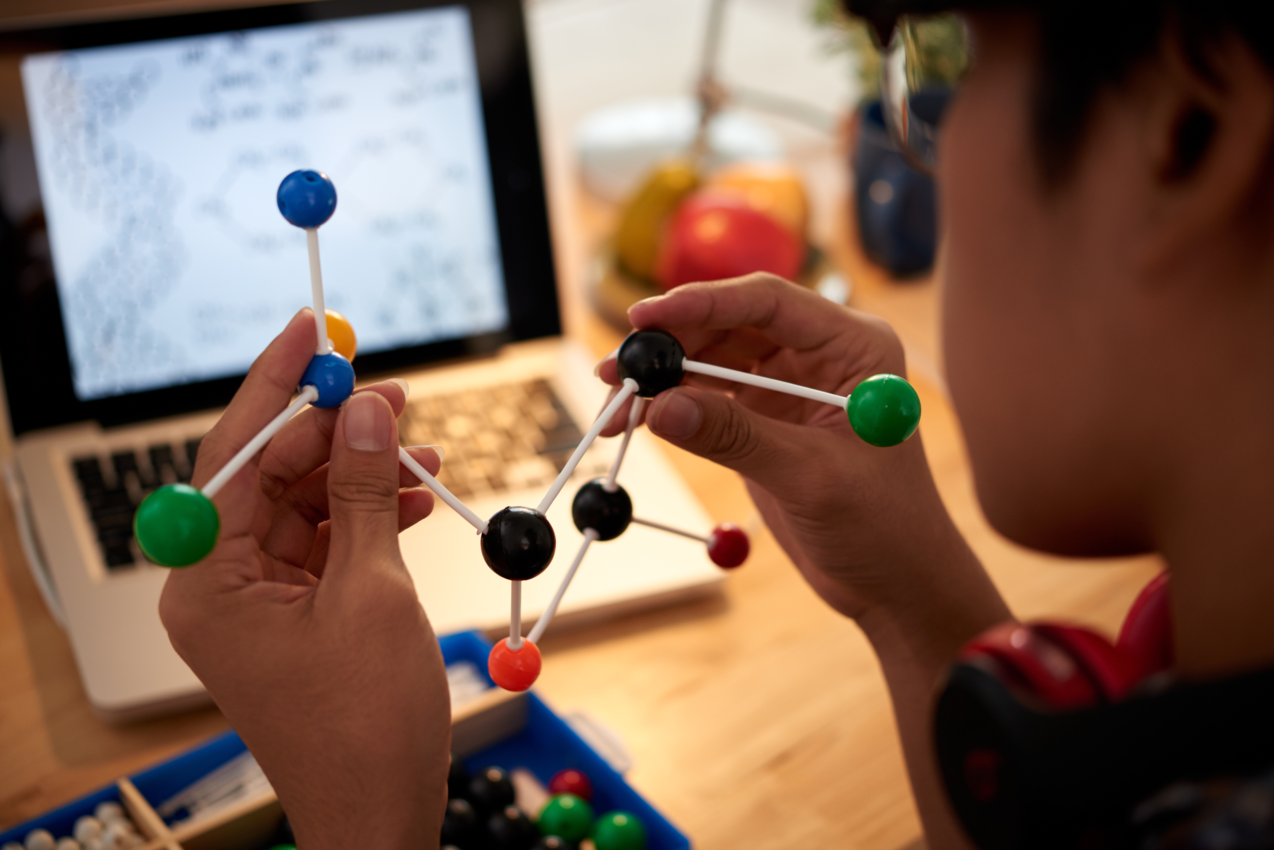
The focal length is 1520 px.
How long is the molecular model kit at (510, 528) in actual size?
about 0.247 m

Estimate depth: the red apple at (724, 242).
about 0.893 m

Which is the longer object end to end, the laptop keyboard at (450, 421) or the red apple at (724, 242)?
the laptop keyboard

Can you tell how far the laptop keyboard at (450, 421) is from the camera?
about 0.781 m

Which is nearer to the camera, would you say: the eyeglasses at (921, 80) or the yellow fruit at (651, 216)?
the eyeglasses

